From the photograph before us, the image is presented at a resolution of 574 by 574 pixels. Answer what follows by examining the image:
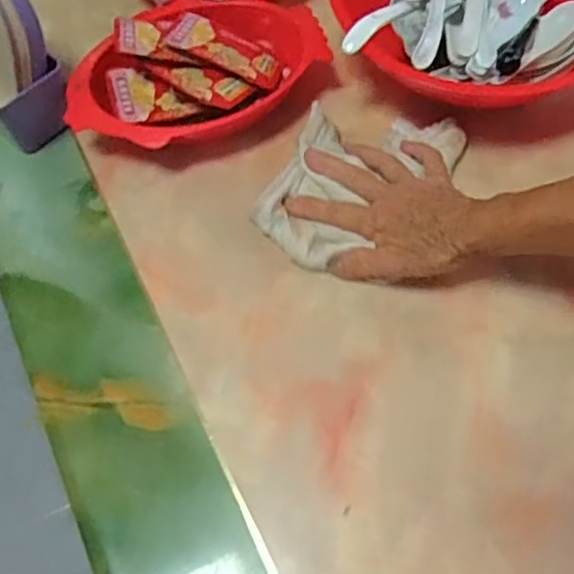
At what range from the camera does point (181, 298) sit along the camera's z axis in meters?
0.50

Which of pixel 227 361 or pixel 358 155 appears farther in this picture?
pixel 358 155

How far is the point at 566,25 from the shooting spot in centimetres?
51.8

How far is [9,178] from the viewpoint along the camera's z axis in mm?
554

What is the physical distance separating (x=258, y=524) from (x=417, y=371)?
148 millimetres

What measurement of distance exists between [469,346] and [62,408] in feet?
0.95

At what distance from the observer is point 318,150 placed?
0.53 meters

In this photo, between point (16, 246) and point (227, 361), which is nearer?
point (227, 361)

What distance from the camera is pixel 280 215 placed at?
506 millimetres

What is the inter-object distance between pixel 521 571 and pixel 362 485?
104mm

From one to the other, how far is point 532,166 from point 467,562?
0.995 feet

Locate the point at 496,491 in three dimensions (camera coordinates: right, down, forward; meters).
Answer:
(0.132, 0.129, 0.419)

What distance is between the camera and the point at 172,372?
469 mm

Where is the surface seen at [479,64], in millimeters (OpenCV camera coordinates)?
(145, -167, 487)

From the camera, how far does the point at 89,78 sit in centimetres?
52.0

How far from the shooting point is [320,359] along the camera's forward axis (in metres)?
0.47

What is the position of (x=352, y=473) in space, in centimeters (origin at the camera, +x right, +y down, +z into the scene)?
(4.3, 12.1, 43.3)

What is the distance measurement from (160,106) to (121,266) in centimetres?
14.0

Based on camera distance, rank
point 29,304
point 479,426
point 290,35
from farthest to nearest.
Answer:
point 290,35
point 29,304
point 479,426

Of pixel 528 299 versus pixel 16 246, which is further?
pixel 16 246

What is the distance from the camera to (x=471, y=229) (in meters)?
0.42

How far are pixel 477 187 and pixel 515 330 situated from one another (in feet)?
0.41

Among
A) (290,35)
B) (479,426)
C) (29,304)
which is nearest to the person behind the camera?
(479,426)
